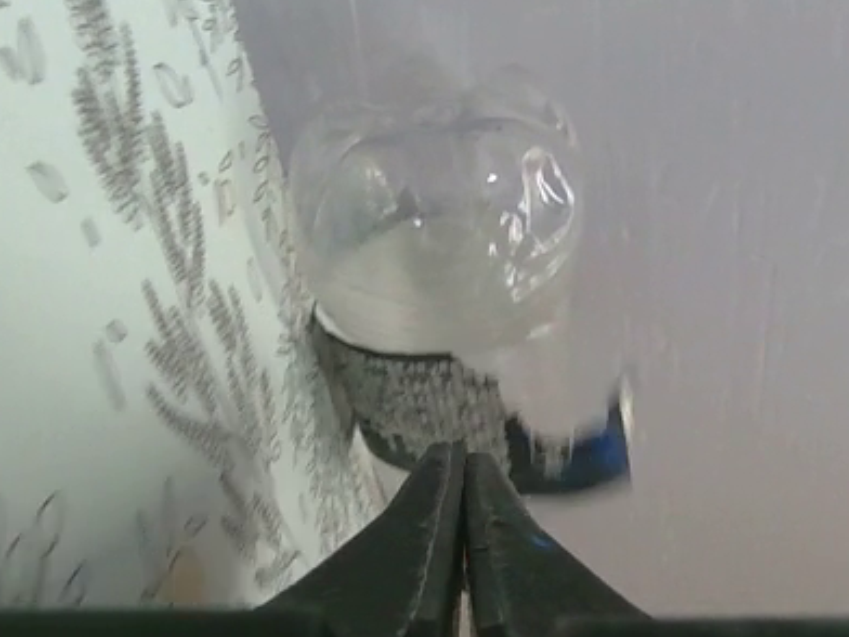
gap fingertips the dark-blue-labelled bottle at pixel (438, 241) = 5.7 centimeters.
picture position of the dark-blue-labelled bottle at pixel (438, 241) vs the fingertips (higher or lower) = Higher.
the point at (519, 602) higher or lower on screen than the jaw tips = Lower.
